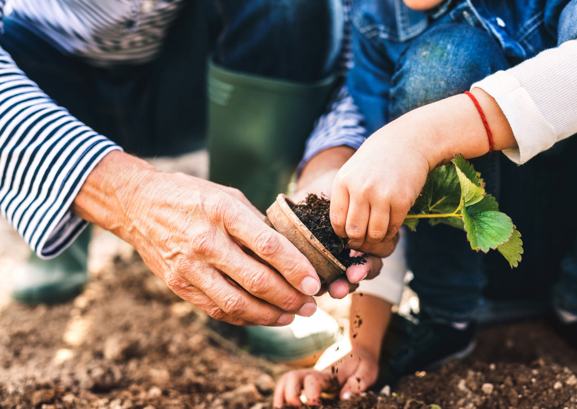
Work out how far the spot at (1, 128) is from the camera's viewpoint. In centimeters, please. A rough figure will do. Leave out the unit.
50

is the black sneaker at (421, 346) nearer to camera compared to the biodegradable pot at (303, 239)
No.

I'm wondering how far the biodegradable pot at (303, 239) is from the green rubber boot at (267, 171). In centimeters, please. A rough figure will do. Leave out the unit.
29

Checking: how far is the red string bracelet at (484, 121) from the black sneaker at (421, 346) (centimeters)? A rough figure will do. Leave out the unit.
25

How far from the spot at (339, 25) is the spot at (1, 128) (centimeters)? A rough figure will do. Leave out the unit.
37

